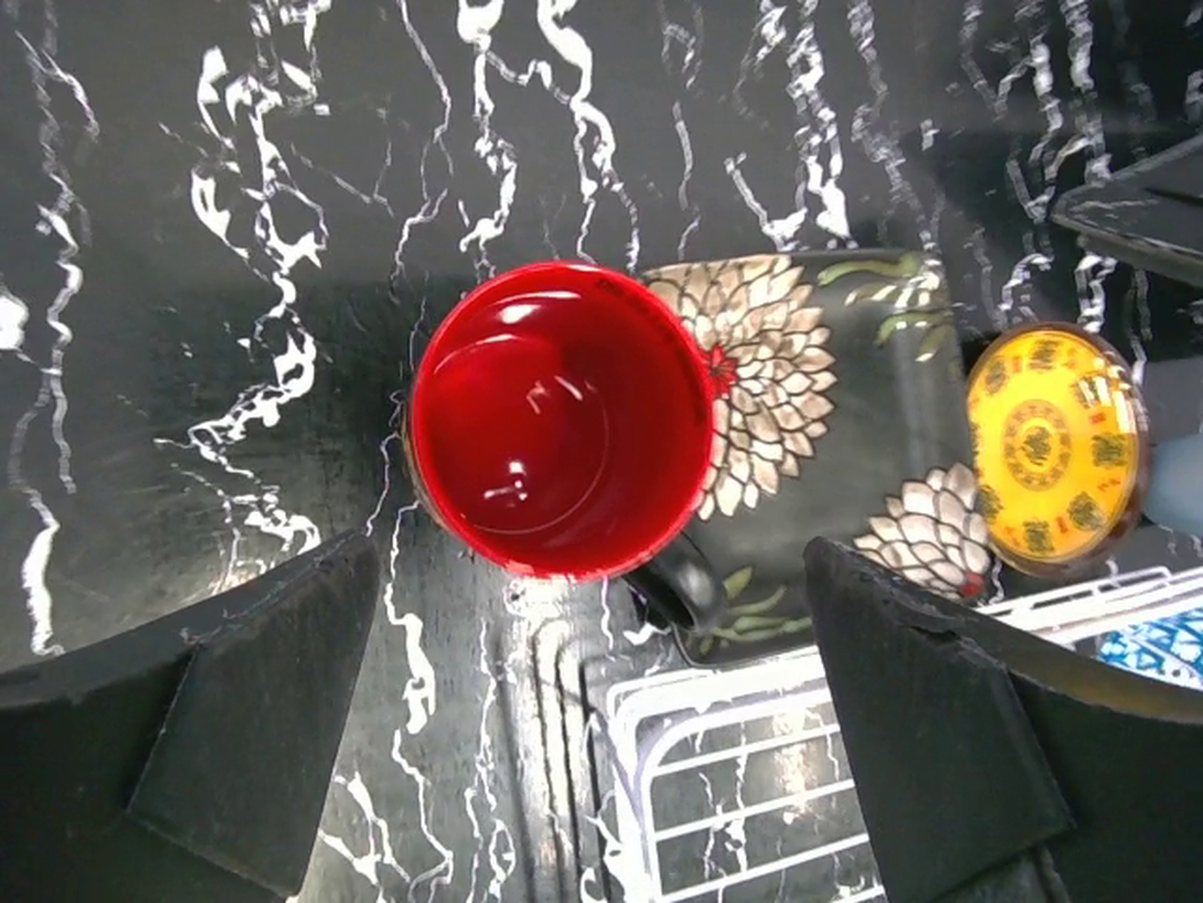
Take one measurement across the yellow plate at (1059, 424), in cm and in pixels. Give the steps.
Physical size ≈ 14.5 cm
Edge pixels: (1044, 326), (1078, 563)
Size in the image = √((1078 − 1044)² + (563 − 326)²) = 239 px
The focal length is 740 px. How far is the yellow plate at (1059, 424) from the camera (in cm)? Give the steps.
Depth = focal length × physical size ÷ size in the image = 740 × 14.5 ÷ 239 = 44.9 cm
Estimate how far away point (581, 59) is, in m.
0.359
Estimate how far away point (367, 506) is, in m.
0.323
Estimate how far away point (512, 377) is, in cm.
31.7
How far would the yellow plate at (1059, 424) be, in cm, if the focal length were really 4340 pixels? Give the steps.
Depth = focal length × physical size ÷ size in the image = 4340 × 14.5 ÷ 239 = 263.3 cm
